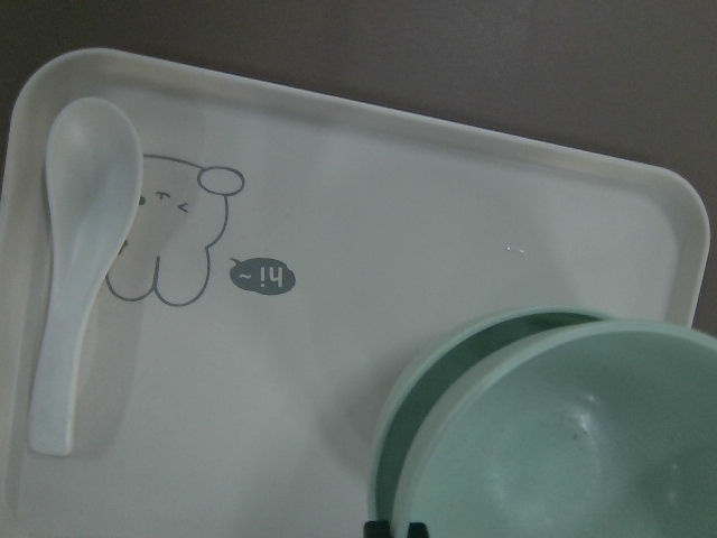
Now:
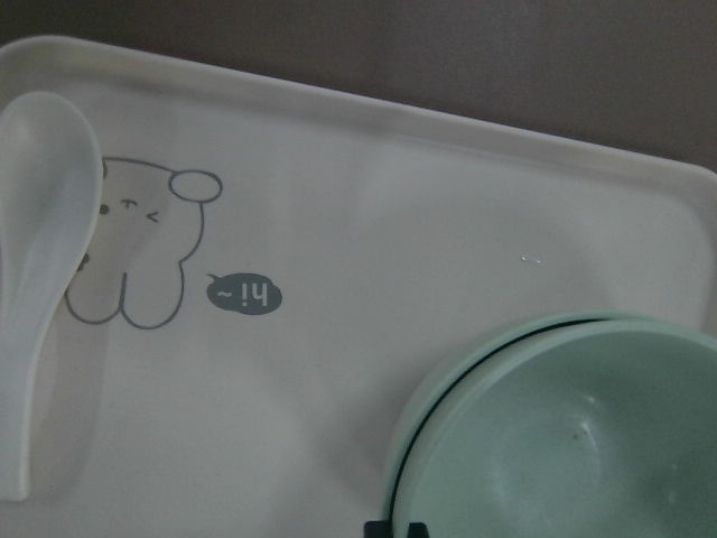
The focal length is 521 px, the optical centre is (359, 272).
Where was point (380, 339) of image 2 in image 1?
[381, 317]
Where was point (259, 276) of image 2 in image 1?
[275, 261]
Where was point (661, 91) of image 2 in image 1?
[633, 101]
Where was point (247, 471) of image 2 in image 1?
[262, 432]
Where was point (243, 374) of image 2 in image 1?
[260, 347]
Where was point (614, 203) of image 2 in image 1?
[589, 200]
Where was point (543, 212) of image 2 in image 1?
[526, 207]
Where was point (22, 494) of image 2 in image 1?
[67, 450]
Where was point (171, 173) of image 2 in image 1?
[200, 169]
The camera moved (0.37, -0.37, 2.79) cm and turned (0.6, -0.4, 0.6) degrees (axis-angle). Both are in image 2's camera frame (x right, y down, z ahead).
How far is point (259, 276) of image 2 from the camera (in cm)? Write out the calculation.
Same point in image 1: (275, 261)
Lens distortion: small
Corrected for the turn = (275, 261) rotated by (-0.6, 0.4, -0.6) degrees = (279, 267)
Shift in x = 279 − 259 = 20 px
Pixels from centre = 279 − 359 = -80 px
Depth = (focal length × move right − pixels from centre × move ahead) ÷ shift = (521 × 0.37 − (-80) × 2.79) ÷ 20 = (192.77 − (-223.2)) ÷ 20 = 415.97 ÷ 20 = 20.8 cm
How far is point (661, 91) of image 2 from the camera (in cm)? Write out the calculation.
Same point in image 1: (633, 101)
Lens distortion: small
Corrected for the turn = (633, 101) rotated by (-0.6, 0.4, -0.6) degrees = (635, 104)
Shift in x = 635 − 661 = -26 px
Pixels from centre = 635 − 359 = 276 px
Depth = (focal length × move right − pixels from centre × move ahead) ÷ shift = (521 × 0.37 − 276 × 2.79) ÷ (-26) = (192.77 − 770.04) ÷ (-26) = -577.27 ÷ (-26) = 22.2 cm
